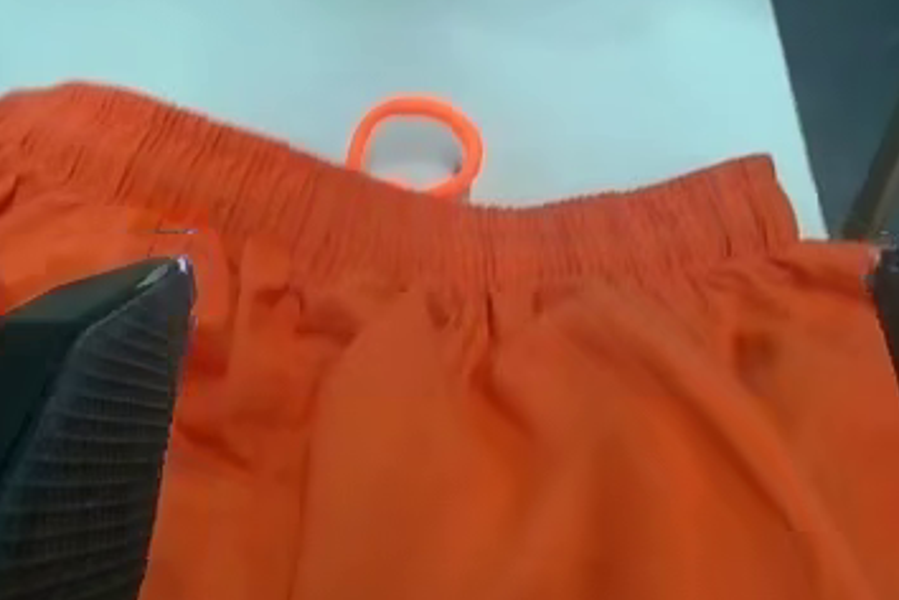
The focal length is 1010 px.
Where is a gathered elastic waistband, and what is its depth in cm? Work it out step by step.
Location: (123, 148)
Edge pixels: (14, 157), (794, 239)
Size in the image = sqrt((794 - 14)^2 + (239 - 157)^2) = 784 px
Real size: about 19.5 cm
Distance from the camera = focal length * real size / size in the image = 1010 * 19.5 / 784 = 25.1 cm
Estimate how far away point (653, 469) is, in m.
0.197
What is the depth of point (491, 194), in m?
0.306
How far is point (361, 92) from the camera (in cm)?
34.1
